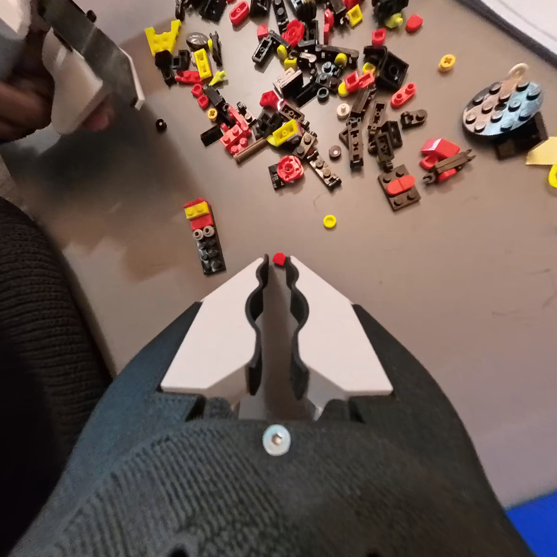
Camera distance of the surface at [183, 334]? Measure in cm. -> 8.0 cm.
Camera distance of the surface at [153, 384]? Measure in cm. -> 6.5 cm.
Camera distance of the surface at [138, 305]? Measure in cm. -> 17.9 cm.
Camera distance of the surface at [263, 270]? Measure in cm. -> 12.0 cm.
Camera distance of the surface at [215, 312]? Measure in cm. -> 8.9 cm.
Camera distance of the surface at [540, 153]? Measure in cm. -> 12.9 cm.
